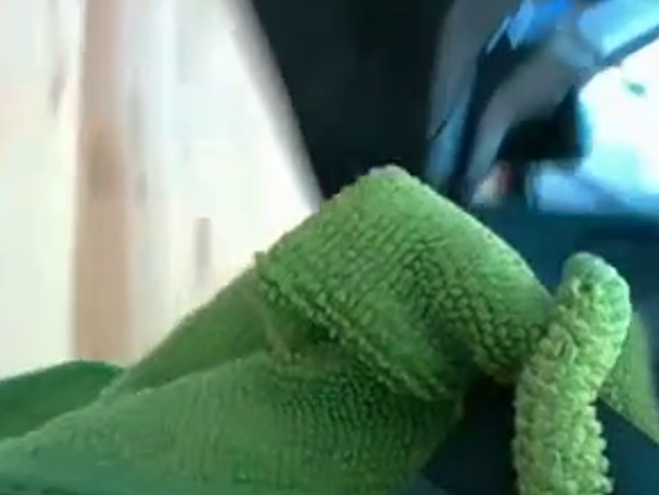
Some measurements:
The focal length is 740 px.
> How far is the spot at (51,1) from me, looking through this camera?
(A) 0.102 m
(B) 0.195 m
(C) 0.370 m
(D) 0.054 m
C
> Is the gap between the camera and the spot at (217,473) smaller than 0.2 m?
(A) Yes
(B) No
A
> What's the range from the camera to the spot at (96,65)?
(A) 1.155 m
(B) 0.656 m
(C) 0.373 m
C
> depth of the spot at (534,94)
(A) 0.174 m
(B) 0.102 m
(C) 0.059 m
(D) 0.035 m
A
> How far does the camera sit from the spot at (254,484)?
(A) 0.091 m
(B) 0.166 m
A
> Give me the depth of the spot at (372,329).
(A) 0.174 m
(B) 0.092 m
B
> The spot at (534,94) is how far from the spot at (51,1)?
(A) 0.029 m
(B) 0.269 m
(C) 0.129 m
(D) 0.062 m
B
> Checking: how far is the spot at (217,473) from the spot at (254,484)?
0.005 m
